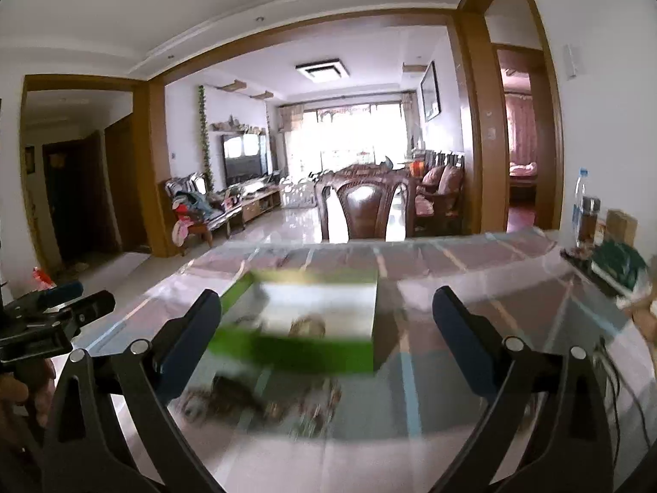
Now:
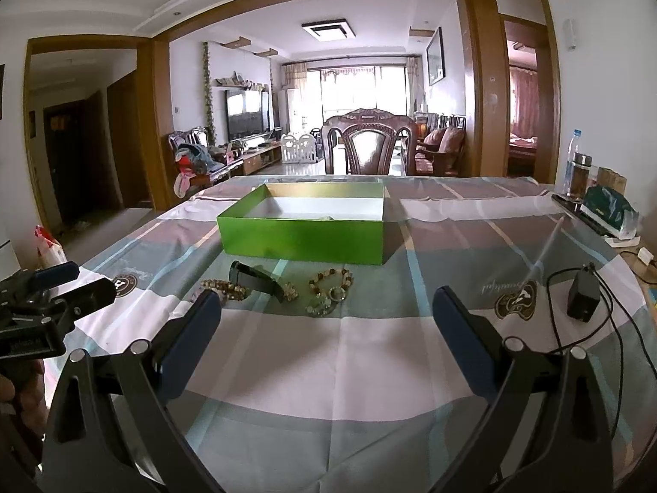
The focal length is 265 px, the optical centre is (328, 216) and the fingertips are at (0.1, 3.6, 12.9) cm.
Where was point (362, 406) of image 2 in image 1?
out of view
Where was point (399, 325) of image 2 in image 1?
[386, 451]
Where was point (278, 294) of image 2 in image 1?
[262, 412]
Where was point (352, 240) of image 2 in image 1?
[340, 352]
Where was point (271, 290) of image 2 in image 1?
[255, 406]
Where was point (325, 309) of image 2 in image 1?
[309, 433]
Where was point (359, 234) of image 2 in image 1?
[347, 348]
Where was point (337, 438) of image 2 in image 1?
out of view
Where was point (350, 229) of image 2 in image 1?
[338, 345]
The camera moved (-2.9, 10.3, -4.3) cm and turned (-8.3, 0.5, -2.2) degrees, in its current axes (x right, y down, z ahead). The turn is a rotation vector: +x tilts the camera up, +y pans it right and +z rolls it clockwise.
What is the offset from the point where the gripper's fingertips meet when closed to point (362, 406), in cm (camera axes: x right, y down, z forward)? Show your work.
Same point in image 1: out of view, so can't triangulate
Depth by eye ≈ 18.4 cm
Right of the camera ≈ 3.0 cm
Down from the camera ≈ 16.5 cm
From the fingertips = (right, down, depth) - fingertips = (3.0, 16.5, 18.4) - (0.1, 3.6, 12.9) = (2.9, 12.9, 5.5) cm
Between the fingers? no
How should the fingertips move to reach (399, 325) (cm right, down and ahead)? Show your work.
Same point in image 1: (386, 451)
Lens distortion: too large to triangulate
Depth by eye ≈ 27.4 cm
Right of the camera ≈ 8.1 cm
Down from the camera ≈ 12.4 cm
From the fingertips = (right, down, depth) - fingertips = (8.1, 12.4, 27.4) - (0.1, 3.6, 12.9) = (8.0, 8.8, 14.5) cm
Between the fingers? no
